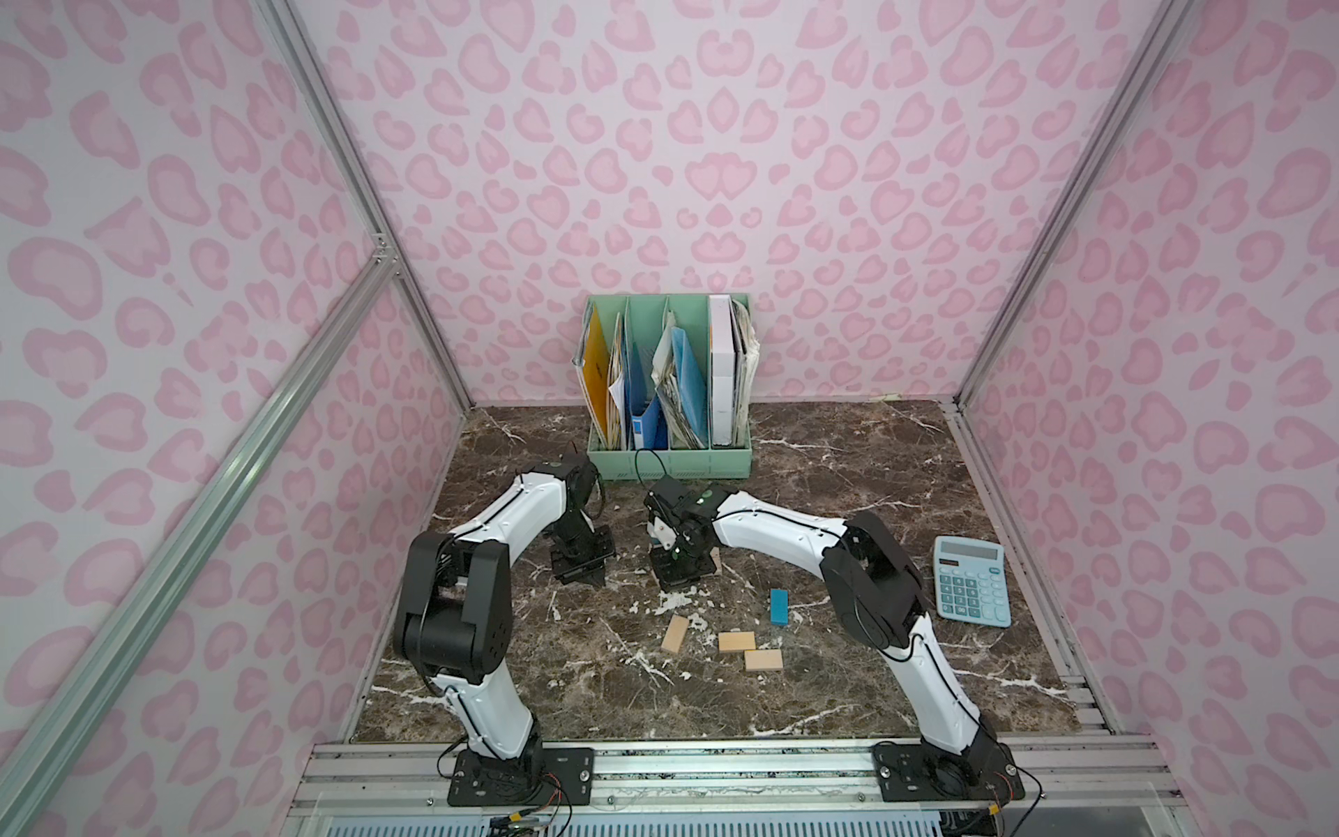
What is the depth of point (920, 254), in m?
1.00
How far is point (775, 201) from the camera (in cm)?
92.9
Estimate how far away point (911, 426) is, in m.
1.19
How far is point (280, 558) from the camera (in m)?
0.73
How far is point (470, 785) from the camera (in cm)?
74.3
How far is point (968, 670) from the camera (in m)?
0.85
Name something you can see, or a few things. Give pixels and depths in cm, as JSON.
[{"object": "small teal rectangular block", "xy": [780, 600], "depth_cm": 91.5}, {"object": "papers and folders stack", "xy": [653, 383], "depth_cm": 96.0}, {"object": "mint green file organizer", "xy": [669, 376], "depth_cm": 95.9}, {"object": "aluminium front rail frame", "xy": [362, 786], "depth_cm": 74.8}]
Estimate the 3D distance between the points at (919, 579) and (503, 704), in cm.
49.2
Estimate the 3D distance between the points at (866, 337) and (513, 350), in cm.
78.0
